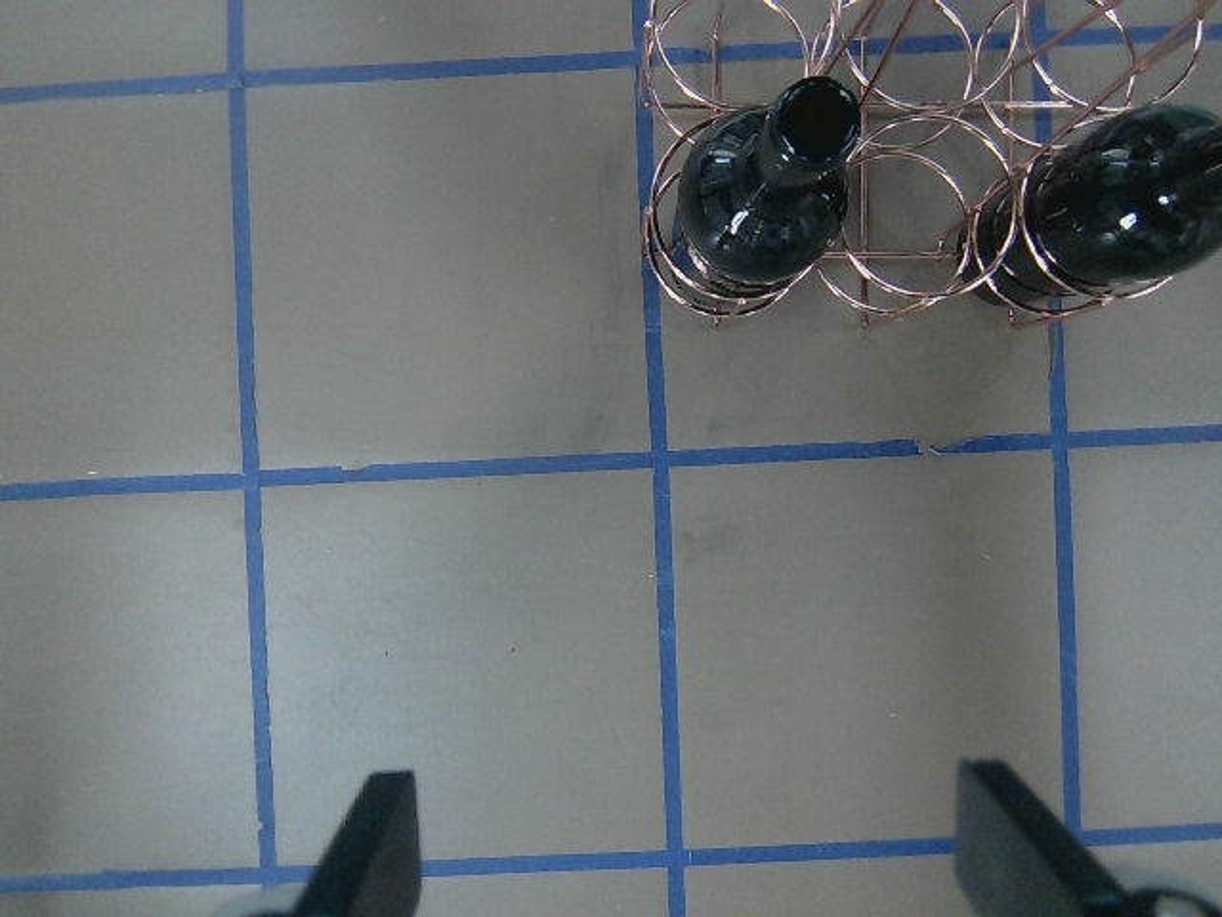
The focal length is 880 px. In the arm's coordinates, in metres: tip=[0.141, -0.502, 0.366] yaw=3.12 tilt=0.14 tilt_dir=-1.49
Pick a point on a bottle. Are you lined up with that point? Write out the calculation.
Bottle: at (760, 211)
Where the gripper would land: (648, 584)
Error right in the picture ≈ 0.044 m
Error up in the picture ≈ 0.160 m
Picture right, in the arm's axes = (cos(yaw), sin(yaw)) = (cos(3.12), sin(3.12)) = (-1.000, 0.022)
Picture up, in the arm's axes = (-sin(yaw), cos(yaw)) = (-0.022, -1.000)
Move = error right × picture right + error up × picture up = 0.044 × (-1.000, 0.022) + 0.160 × (-0.022, -1.000) = (-0.048, -0.159) m
New position = tip + move = (0.141, -0.502) + (-0.048, -0.159) = (0.093, -0.661) m
Length of the move = √((-0.048)² + (-0.159)²) = 0.166 m
Lined up (within 0.02 m)? 0.166 ≥ 0.02, so no
